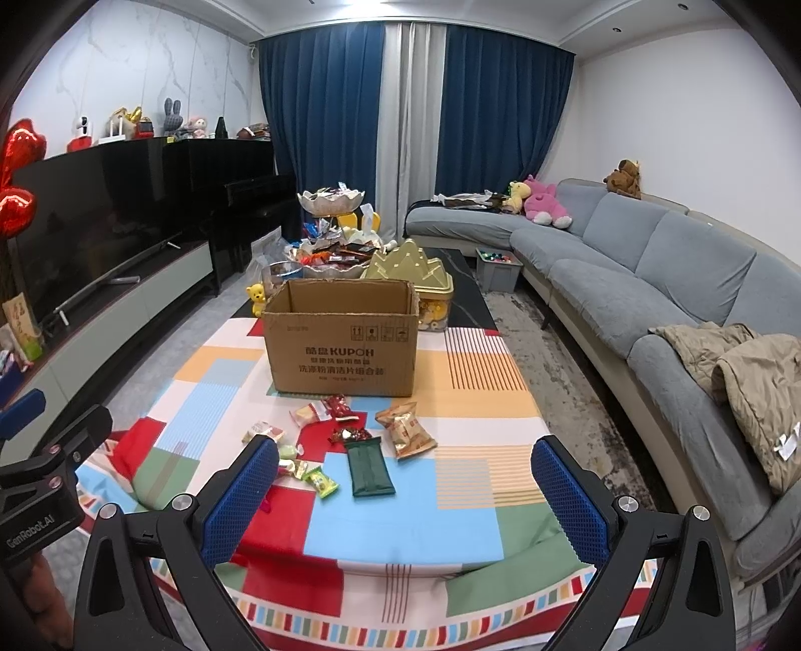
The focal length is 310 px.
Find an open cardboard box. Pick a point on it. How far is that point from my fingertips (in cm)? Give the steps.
Where the fingertips would meet: at (407, 429), depth ~ 12.9 cm
Open cardboard box: at (343, 345), depth ~ 44.3 cm
Ahead = object depth - fingertip depth = 44.3 - 12.9 = 31.4 cm
Right of the fingertips ~ -9.0 cm
Down from the fingertips ~ -3.6 cm
Straight-line distance = sqrt(ahead**2 + right**2 + down**2) = sqrt(31.4**2 + (-9.0)**2 + (-3.6)**2) = 32.9 cm
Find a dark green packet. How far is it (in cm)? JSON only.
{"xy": [369, 468], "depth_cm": 37.8}
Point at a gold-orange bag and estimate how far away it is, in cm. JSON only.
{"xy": [405, 431], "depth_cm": 40.3}
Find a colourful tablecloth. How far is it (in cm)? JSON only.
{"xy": [470, 506], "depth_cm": 34.2}
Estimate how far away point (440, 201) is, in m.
2.256
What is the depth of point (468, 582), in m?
0.259
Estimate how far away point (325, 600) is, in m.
0.253
